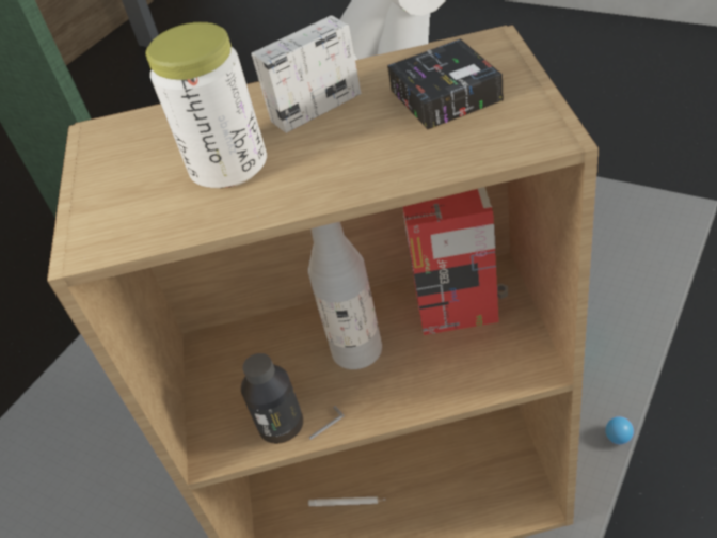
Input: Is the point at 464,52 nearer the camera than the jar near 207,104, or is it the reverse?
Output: jar near 207,104
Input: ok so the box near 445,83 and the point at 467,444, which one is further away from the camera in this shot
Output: point at 467,444
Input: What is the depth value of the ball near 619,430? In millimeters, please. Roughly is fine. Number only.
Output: 1134
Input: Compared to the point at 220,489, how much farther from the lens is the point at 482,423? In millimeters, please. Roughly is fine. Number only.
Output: 212
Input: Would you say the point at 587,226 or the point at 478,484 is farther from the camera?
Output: point at 478,484
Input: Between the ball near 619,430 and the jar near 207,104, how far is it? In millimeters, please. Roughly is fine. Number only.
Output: 801
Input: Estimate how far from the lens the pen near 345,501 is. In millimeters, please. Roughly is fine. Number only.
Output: 1147
